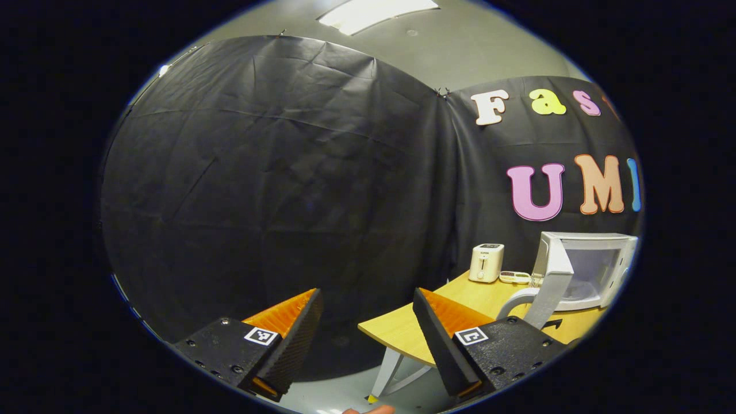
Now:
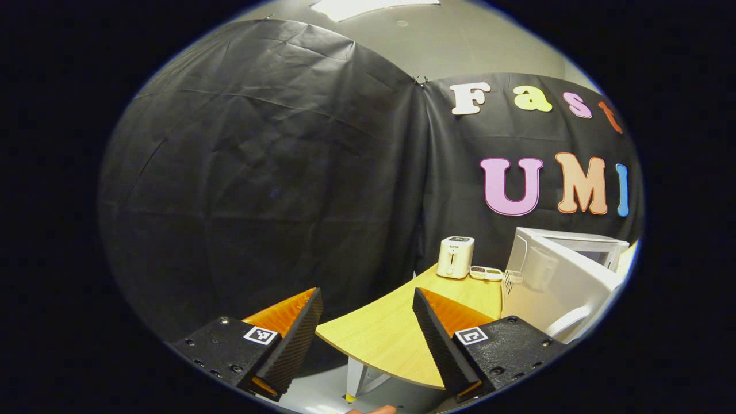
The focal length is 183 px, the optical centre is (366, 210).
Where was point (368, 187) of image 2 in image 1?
[406, 201]
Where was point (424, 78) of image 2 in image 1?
[446, 89]
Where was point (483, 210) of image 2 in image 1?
[512, 218]
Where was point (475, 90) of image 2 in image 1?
[495, 98]
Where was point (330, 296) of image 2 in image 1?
[373, 301]
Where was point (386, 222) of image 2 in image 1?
[423, 232]
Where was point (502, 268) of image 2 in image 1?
[530, 271]
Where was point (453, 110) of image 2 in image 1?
[477, 121]
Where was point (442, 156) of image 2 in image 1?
[471, 167]
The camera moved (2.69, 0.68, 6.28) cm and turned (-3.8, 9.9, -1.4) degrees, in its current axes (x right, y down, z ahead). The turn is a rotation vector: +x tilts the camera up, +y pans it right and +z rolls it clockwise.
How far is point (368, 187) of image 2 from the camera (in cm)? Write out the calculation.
In image 1: (406, 201)
Lens distortion: small
Corrected for the turn = (406, 201) rotated by (3.8, -9.9, 1.4) degrees = (374, 190)
Parallax in x = 374 − 368 = 6 px, too small to triangulate
Depth ≈ 63.3 cm
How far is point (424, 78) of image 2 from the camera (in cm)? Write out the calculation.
In image 1: (446, 89)
Lens distortion: too large to triangulate
Depth ≈ 102.1 cm
